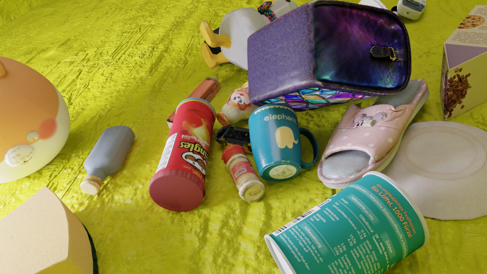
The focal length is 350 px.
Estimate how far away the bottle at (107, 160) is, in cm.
70.1
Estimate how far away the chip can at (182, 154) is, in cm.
61.5
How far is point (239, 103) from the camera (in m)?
0.661
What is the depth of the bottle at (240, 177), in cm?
56.2
